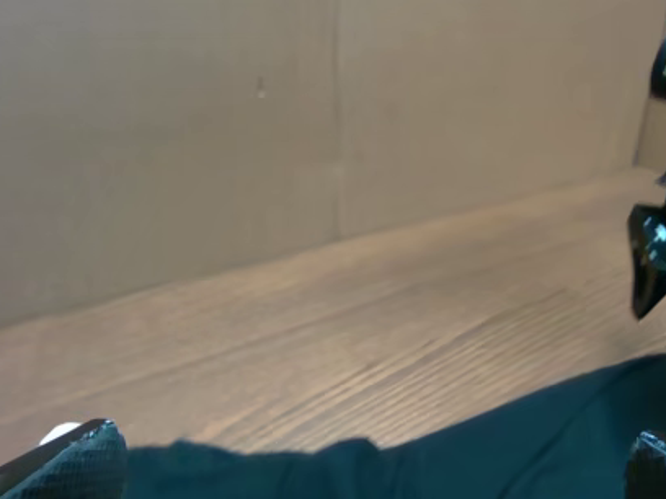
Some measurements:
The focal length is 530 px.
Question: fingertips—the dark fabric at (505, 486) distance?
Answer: 34.1 cm

